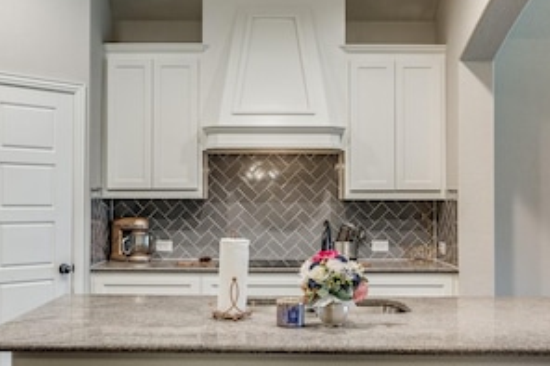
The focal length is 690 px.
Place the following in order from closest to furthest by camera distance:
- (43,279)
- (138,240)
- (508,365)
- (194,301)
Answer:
(508,365), (194,301), (43,279), (138,240)

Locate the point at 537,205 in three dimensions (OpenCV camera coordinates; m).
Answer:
(1.93, 0.16, 5.11)

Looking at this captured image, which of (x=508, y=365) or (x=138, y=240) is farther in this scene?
(x=138, y=240)

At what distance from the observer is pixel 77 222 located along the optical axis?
4.44 meters

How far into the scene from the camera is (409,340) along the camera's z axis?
2327mm

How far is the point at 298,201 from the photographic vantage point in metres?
5.21

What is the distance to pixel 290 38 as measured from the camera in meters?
4.88

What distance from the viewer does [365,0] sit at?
521 centimetres

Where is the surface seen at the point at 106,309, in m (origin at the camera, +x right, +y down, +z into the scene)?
(-0.69, 0.52, 2.84)

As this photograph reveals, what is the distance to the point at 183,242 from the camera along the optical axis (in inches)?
204

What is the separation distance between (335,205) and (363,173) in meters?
0.42

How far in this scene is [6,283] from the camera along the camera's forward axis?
4.13 meters

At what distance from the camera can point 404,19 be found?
17.5ft

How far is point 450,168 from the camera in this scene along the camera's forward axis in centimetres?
478

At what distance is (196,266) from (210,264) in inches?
6.1

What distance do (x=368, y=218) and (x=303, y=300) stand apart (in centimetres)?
267

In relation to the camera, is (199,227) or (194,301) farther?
(199,227)

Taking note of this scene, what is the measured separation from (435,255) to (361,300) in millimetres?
2567

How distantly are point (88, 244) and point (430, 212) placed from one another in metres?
2.49

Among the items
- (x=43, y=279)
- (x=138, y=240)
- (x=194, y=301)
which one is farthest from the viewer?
(x=138, y=240)

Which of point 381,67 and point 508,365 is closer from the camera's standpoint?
point 508,365

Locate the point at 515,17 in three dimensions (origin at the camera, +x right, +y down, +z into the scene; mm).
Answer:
(1438, -988, 4152)

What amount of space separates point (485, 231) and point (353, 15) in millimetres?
1963
